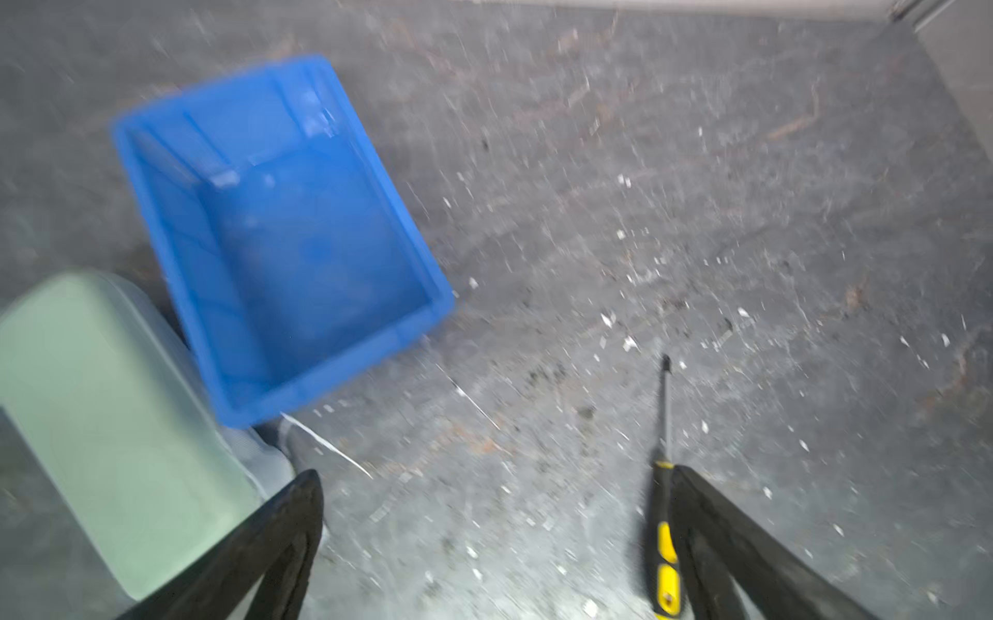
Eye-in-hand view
<question>The blue bin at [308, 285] sideways from the fingers: how far? (in mm)</question>
<answer>134 millimetres left</answer>
<question>From where the fingers are now, what move reaches the screwdriver? Give all three directions. (in mm)</question>
<answer>105 millimetres right, 151 millimetres down and 56 millimetres forward</answer>
<question>How far ahead of the fingertips is the blue bin, measured along the gripper's pointing direction? (in mm)</question>
<answer>Roughly 173 millimetres</answer>
